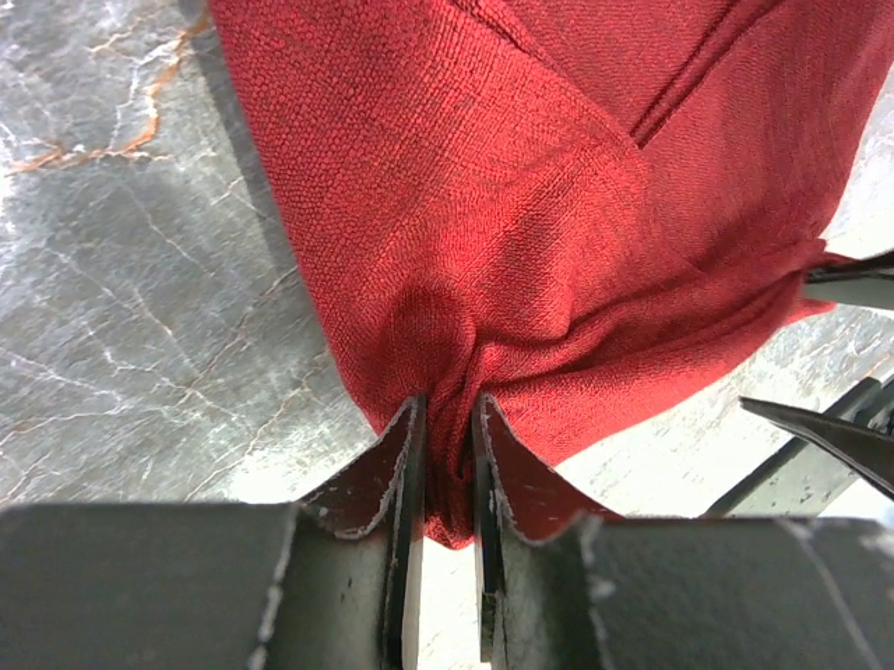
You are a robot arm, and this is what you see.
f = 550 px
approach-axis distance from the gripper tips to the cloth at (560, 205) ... 4 cm
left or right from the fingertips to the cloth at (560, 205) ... Right
